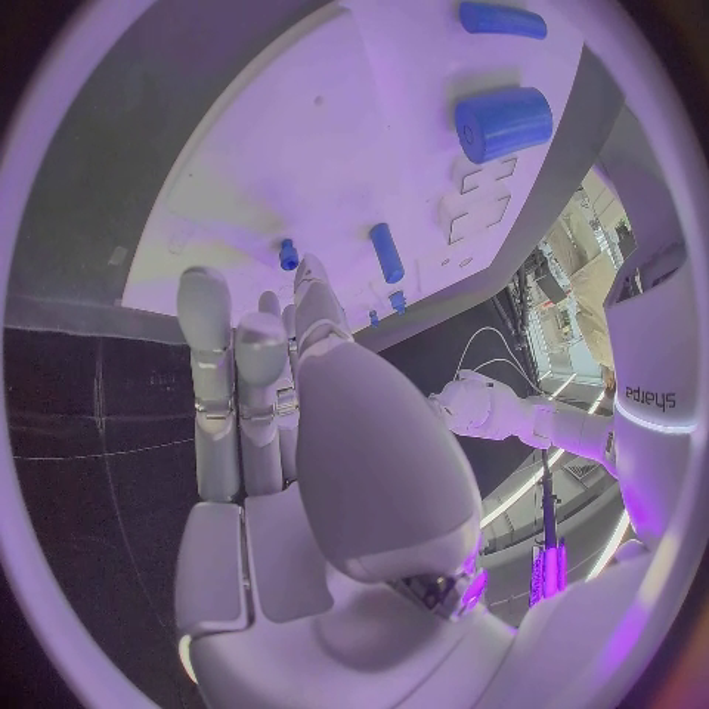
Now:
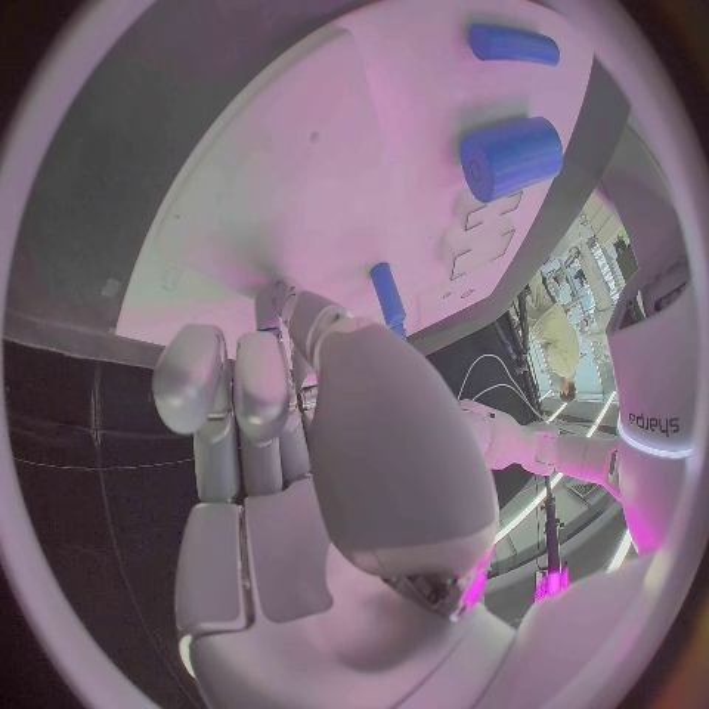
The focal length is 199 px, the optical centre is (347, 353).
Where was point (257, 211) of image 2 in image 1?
[264, 173]
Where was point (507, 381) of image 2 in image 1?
[506, 356]
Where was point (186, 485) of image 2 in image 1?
[192, 463]
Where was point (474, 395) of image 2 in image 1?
[474, 366]
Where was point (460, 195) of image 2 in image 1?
[455, 160]
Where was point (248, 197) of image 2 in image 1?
[256, 159]
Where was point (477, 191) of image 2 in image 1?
[471, 153]
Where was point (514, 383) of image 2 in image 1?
[514, 358]
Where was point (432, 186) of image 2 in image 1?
[428, 151]
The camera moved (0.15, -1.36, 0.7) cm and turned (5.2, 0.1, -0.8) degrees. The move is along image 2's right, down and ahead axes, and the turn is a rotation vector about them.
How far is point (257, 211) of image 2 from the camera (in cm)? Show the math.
Same point in image 1: (264, 173)
Lens distortion: too large to triangulate
Estimated depth ≈ 8.7 cm
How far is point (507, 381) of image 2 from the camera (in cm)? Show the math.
Same point in image 1: (506, 356)
Lens distortion: too large to triangulate
Estimated depth ≈ 62.7 cm
